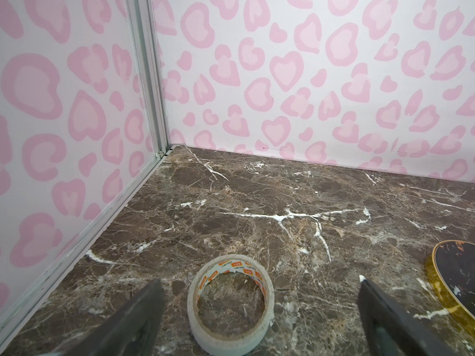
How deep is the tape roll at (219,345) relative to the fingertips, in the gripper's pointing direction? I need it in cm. 3.8
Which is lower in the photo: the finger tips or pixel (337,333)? pixel (337,333)
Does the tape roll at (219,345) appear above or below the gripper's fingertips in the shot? below
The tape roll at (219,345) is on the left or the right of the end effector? left
